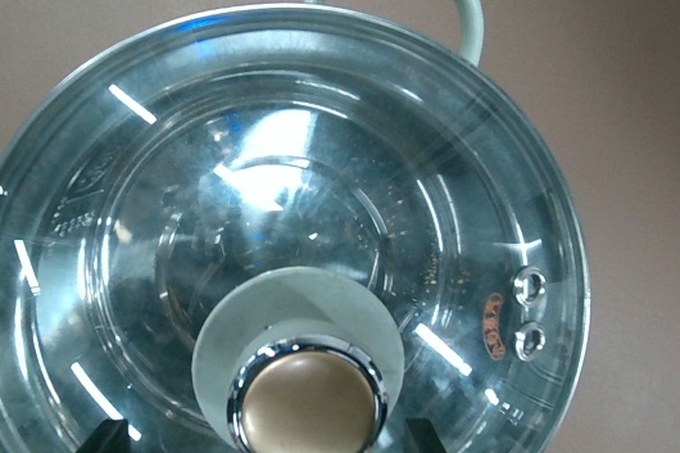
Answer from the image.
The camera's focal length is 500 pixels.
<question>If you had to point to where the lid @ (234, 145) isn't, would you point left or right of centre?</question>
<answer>right</answer>
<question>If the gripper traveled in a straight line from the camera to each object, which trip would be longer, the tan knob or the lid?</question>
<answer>the lid</answer>
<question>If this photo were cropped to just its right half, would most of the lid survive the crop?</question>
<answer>no</answer>
